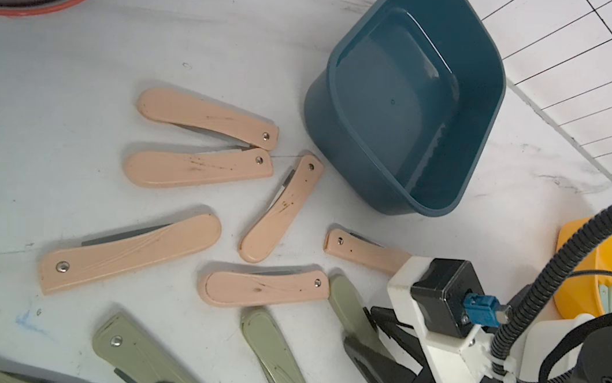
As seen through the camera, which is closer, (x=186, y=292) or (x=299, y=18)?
(x=186, y=292)

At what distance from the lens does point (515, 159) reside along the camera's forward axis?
508 millimetres

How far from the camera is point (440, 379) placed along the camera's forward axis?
8.80 inches

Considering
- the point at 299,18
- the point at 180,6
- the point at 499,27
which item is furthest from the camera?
the point at 499,27

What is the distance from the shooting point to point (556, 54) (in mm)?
505

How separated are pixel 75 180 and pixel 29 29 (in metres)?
0.090

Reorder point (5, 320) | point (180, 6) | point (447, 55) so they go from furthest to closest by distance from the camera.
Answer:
1. point (447, 55)
2. point (180, 6)
3. point (5, 320)

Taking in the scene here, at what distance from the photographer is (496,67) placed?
0.411 metres

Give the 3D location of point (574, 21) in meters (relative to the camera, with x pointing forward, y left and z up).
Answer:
(0.456, -0.349, 0.207)

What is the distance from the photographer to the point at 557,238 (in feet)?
1.715

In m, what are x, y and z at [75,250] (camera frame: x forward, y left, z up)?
(0.241, 0.127, -0.031)

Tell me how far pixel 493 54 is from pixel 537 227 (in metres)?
0.238

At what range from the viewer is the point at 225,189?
0.981ft

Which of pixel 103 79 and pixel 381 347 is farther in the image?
pixel 381 347

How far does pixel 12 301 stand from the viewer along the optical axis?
0.760 ft

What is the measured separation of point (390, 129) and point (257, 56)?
14.9 centimetres

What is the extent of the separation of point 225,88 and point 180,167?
74mm

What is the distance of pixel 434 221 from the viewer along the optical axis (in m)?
0.404

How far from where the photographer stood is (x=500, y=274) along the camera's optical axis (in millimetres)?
443

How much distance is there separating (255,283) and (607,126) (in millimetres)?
644

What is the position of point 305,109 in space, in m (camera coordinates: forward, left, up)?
(0.333, -0.002, 0.066)

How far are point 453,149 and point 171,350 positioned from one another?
30.2 centimetres
